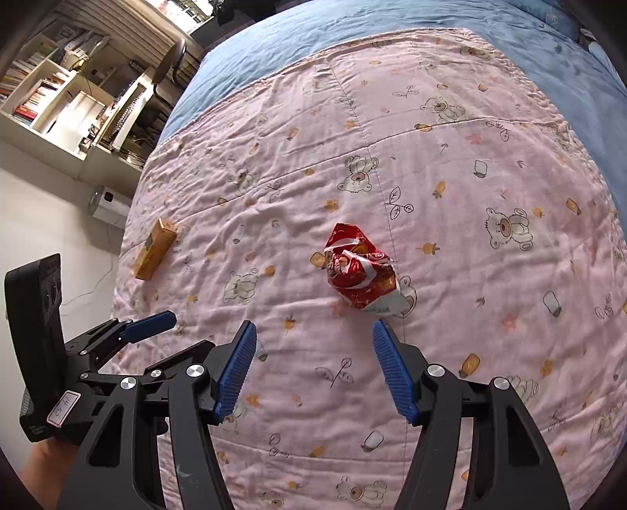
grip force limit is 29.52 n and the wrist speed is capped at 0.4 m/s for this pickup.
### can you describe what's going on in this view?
a black gripper with blue finger pads is open over a bed covered with a patterned quilt. a couple of small items are lying on the quilt, and another gripper-like device held by a hand is at the left. shelves full of books and papers are in the background.

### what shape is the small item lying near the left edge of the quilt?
a small rectangular box

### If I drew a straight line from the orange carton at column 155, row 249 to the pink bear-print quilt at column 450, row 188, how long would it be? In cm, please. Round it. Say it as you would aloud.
forty-six centimetres

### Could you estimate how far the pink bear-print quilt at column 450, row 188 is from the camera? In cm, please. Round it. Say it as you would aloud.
twenty-one centimetres

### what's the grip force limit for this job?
the grip force limit is 29.52 n.

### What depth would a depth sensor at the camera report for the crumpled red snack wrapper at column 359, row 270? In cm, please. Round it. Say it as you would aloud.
twenty centimetres

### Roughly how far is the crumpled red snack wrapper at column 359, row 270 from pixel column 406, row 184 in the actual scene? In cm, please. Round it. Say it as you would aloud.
twelve centimetres

